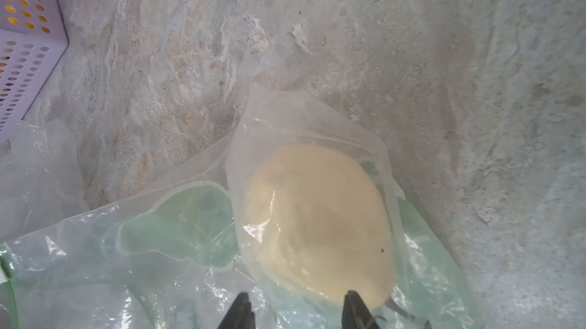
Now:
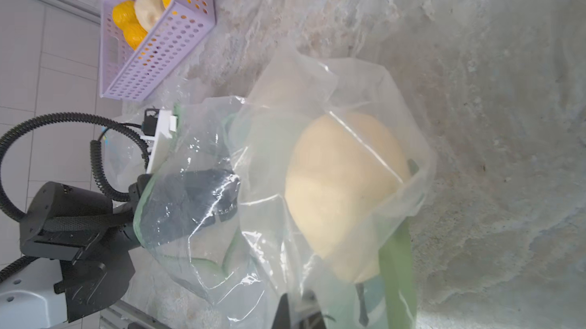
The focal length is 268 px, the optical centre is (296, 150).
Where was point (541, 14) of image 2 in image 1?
[422, 50]
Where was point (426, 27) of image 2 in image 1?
[300, 60]
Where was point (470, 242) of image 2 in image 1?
out of view
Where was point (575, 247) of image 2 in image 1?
out of view
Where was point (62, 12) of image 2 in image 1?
out of view
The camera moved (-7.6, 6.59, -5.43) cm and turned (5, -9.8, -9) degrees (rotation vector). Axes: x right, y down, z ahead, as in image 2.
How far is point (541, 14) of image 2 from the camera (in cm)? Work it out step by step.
In image 1: (422, 50)
Lens distortion: small, but non-square pixels can throw off triangulation
Depth by eye: about 19.4 cm
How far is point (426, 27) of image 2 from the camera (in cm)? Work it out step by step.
In image 1: (300, 60)
Lens distortion: small, but non-square pixels can throw off triangulation
Depth by eye: about 24.4 cm
